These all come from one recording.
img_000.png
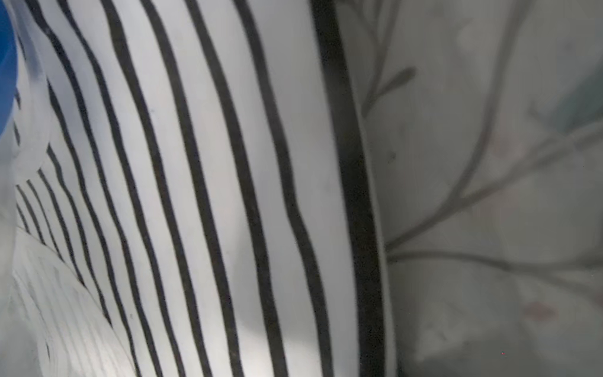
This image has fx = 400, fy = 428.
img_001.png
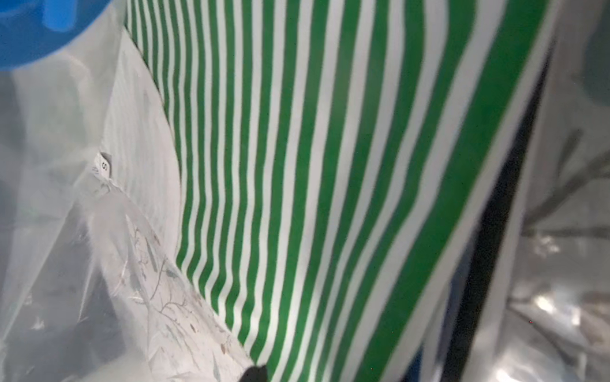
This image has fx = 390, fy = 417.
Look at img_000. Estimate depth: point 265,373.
4.4 inches from the camera.
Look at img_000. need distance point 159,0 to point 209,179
About 1.5 inches, straight-line.
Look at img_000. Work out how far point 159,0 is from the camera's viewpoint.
Depth: 3.4 inches.
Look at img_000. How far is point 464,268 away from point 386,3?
That's roughly 1.7 inches.
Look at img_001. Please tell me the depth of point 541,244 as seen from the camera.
Maybe 3.1 inches.
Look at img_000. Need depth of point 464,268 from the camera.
2.8 inches.
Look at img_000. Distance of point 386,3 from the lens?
Close to 2.6 inches.
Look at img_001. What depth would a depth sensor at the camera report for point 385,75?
3.2 inches or so.
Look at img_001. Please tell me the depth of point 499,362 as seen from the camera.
3.7 inches from the camera.
